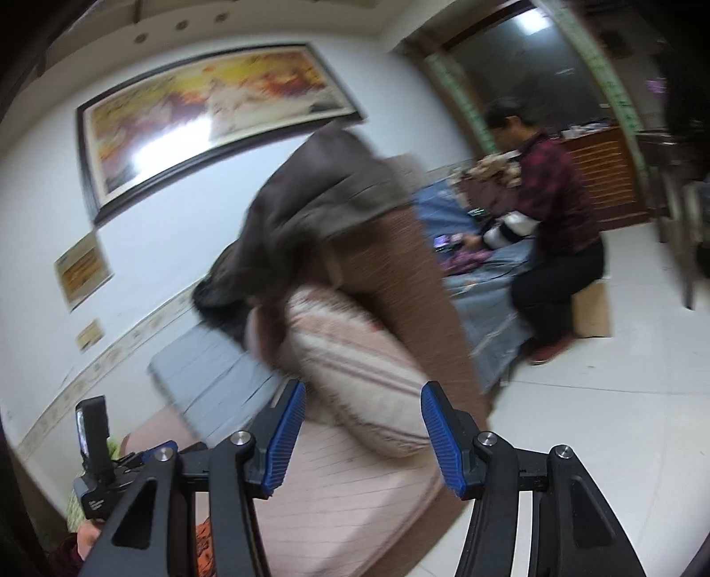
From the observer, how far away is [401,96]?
2.019 m

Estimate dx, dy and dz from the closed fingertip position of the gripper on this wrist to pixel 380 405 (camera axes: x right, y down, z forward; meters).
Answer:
(0.031, 0.110, 0.283)

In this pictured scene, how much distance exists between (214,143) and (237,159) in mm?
185

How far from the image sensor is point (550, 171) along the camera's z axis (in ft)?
2.389

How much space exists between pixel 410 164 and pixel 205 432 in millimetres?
2210

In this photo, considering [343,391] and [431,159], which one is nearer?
[343,391]

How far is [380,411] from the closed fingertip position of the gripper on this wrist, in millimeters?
310

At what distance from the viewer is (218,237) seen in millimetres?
1208

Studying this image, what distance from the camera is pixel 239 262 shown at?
529 mm

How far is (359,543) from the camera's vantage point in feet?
1.200

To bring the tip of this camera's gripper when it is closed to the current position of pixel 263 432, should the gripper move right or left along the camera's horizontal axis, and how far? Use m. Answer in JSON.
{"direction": "left", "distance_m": 0.033}

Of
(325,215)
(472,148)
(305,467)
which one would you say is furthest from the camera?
(472,148)

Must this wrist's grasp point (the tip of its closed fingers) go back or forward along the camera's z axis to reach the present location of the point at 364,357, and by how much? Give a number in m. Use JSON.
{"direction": "forward", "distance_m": 0.288}

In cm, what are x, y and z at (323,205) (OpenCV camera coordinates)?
(-5.6, -16.5, 40.3)

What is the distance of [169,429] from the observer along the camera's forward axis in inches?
32.38

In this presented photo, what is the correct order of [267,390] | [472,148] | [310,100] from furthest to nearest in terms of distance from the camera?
[472,148] > [310,100] > [267,390]

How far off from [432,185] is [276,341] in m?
1.739

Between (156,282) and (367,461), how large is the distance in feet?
3.922

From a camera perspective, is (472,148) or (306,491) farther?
(472,148)

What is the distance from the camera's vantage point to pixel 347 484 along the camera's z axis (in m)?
0.481

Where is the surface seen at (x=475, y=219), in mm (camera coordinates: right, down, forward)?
(879, -703, 1864)

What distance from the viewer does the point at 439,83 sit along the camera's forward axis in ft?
7.333

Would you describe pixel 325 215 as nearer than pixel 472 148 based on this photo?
Yes

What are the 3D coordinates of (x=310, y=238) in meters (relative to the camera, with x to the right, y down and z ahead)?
(-0.078, -0.118, 0.423)

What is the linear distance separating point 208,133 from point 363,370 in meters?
1.586

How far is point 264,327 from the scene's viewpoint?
1024 millimetres

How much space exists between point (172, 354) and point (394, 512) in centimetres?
103.4
